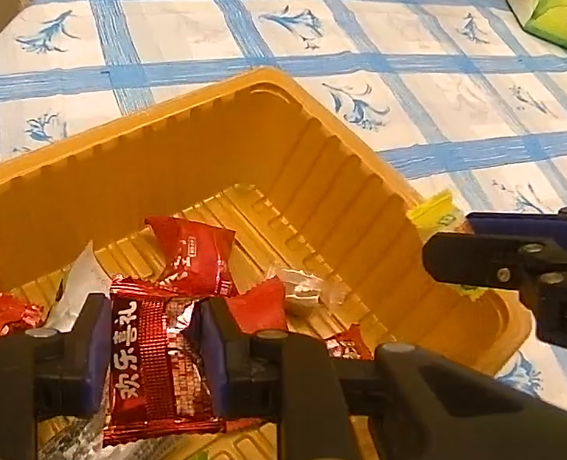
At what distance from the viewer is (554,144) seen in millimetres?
503

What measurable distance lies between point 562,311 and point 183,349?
0.346ft

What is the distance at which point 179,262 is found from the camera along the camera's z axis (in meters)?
0.281

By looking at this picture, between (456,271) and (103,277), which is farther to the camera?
(103,277)

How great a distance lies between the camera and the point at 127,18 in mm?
445

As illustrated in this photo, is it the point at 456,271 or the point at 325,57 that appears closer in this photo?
the point at 456,271

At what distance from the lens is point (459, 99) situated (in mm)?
502

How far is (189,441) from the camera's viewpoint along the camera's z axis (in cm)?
25.6

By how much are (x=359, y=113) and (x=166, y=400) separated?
34.5 cm

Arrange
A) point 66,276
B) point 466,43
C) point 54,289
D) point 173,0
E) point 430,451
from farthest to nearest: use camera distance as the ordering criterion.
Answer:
point 466,43, point 173,0, point 54,289, point 66,276, point 430,451

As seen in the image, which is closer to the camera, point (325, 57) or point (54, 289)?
point (54, 289)

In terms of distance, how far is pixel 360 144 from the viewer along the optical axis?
1.049ft

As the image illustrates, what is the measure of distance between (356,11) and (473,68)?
0.131m

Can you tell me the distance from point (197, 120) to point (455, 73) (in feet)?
1.051

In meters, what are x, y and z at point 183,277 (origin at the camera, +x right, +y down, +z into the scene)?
(-0.048, 0.023, 0.276)

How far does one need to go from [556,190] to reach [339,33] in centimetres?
24.1

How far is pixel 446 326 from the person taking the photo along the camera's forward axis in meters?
0.302

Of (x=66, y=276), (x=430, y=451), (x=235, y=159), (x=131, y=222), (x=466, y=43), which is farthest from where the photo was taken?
(x=466, y=43)

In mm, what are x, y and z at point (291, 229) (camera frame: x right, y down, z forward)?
(5, 0, 353)

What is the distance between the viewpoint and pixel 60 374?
0.089 meters

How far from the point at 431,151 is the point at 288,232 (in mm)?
155

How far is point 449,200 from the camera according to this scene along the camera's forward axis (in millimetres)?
233

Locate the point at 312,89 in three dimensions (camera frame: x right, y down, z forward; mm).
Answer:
(24, -109, 449)
